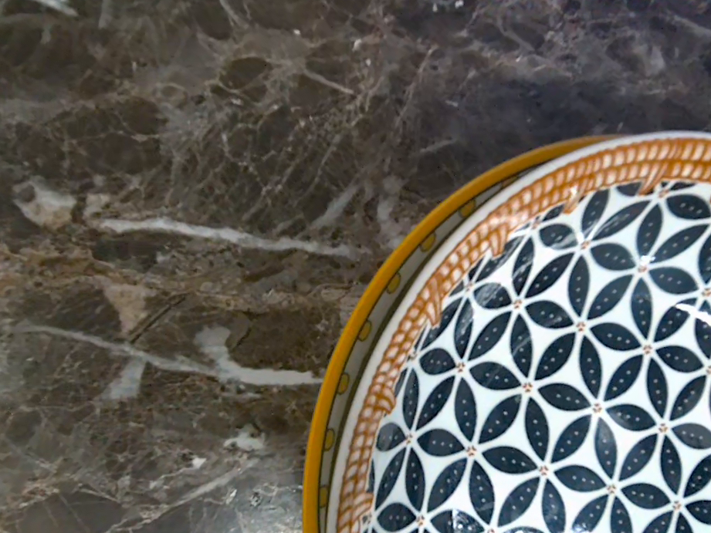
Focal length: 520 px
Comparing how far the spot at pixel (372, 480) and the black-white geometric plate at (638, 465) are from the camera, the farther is the black-white geometric plate at (638, 465).
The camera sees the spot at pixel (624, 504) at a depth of 16cm.
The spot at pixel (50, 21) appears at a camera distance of 17cm.
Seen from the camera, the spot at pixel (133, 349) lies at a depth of 17cm.
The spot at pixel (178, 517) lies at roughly 17cm from the camera.
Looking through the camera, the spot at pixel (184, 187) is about 17cm away.
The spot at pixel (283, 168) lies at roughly 18cm from the camera.
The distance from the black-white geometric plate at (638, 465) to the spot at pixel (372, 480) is 10cm.
